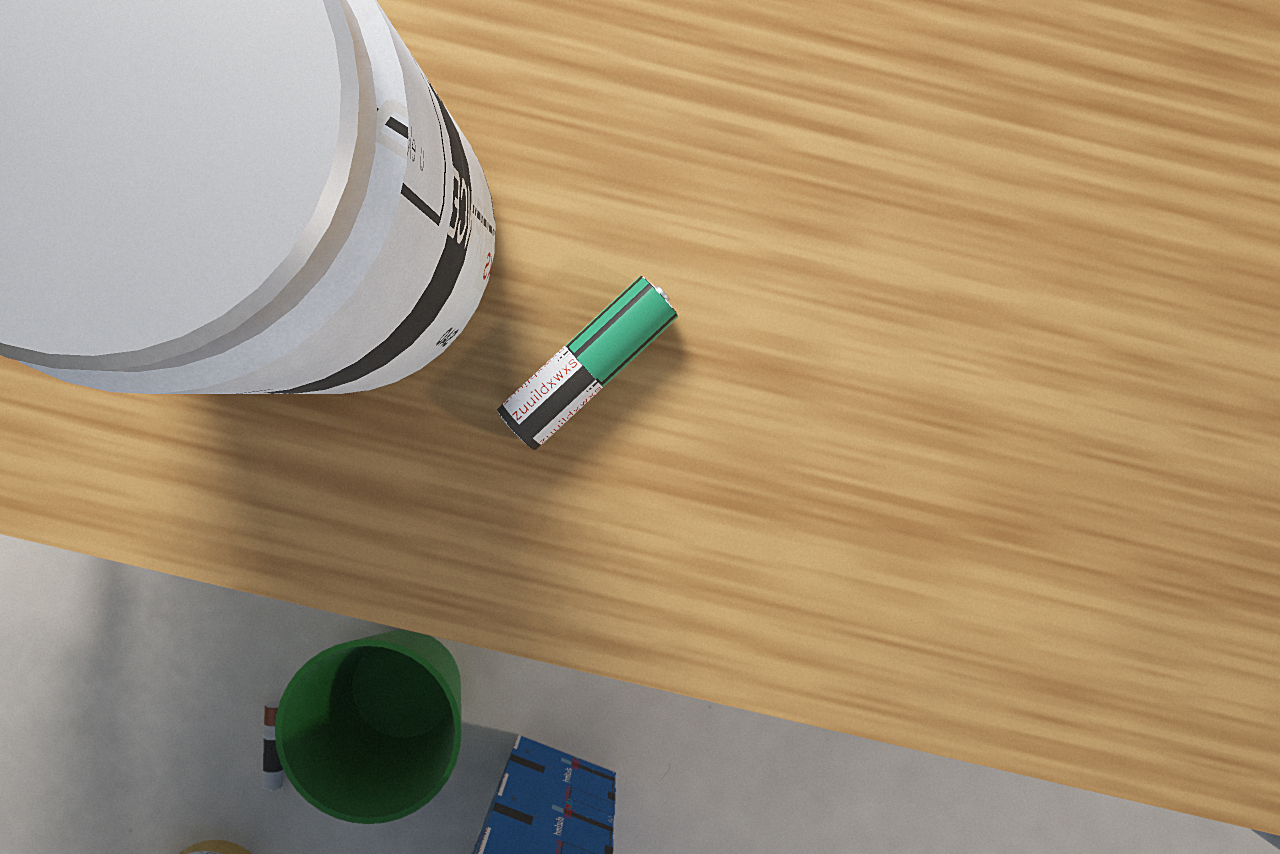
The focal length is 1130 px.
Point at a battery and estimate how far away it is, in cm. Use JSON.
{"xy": [588, 362], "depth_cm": 27.8}
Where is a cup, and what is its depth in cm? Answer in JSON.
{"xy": [372, 726], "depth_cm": 60.0}
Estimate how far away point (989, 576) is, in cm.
29.5
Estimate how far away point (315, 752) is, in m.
0.55
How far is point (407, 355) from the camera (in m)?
0.25
